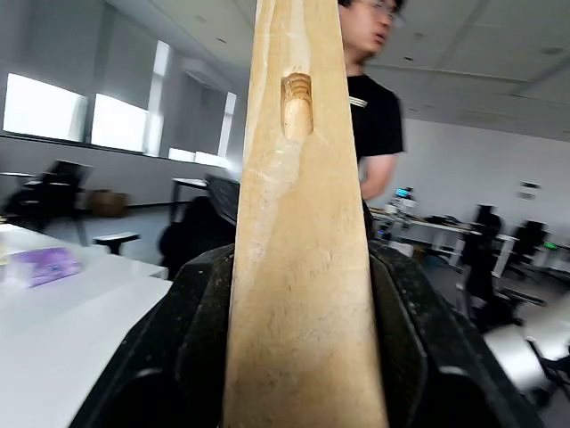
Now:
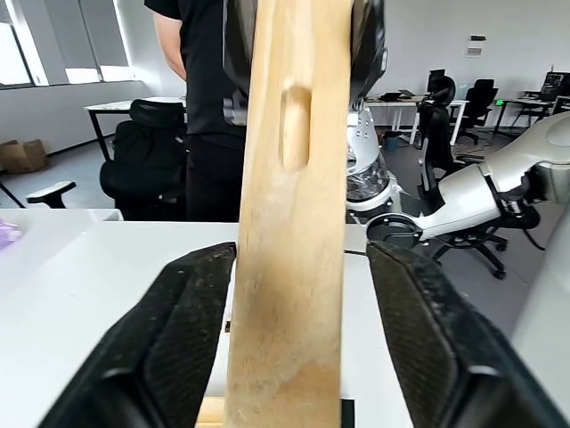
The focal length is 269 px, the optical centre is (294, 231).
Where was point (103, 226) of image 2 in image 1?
[147, 280]
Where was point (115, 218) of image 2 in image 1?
[159, 275]
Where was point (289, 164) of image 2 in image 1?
moved
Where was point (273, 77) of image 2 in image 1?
moved
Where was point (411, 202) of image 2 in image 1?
hidden
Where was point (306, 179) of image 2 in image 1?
moved
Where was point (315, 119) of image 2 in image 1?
moved
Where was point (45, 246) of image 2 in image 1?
[93, 286]
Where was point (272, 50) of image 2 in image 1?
moved
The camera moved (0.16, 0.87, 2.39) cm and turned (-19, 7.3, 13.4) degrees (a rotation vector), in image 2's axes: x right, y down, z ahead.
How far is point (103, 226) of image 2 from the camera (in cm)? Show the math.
Same point in image 1: (147, 280)
Lens distortion: small
With the camera's turn undone = (147, 280) rotated by (19, -7.3, -13.4) degrees = (110, 230)
Disparity in x = 110 - 103 = 7 px, too small to triangulate
Depth ≈ 71.5 cm
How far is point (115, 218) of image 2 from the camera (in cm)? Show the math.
Same point in image 1: (159, 275)
Lens distortion: small
With the camera's turn undone = (159, 275) rotated by (19, -7.3, -13.4) degrees = (121, 222)
Disparity in x = 121 - 115 = 6 px, too small to triangulate
Depth ≈ 76.5 cm
